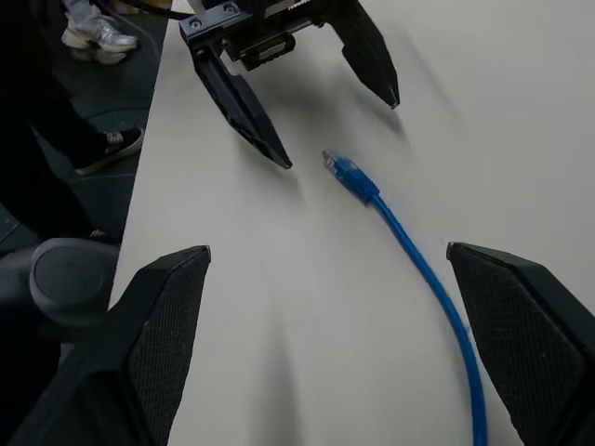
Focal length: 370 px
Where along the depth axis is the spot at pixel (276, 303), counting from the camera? 17.6 centimeters
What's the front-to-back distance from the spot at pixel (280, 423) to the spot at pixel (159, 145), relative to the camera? 9.5 centimeters
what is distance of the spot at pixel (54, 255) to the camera 32.4 centimeters
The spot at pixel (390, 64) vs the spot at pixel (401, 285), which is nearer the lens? the spot at pixel (401, 285)
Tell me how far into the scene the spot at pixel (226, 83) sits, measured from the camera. 18.6 centimeters
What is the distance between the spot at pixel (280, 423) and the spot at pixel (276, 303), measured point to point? 5.1 centimeters
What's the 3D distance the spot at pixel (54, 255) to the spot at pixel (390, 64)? 31.5 centimeters
